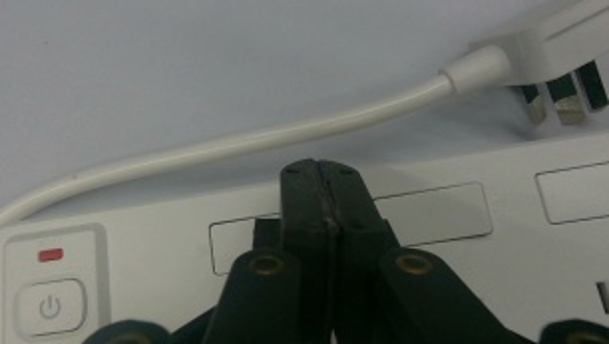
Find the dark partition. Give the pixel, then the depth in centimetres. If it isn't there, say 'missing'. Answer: missing
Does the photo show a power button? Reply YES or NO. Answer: YES.
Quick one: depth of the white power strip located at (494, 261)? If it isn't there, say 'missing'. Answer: 11 cm, roughly.
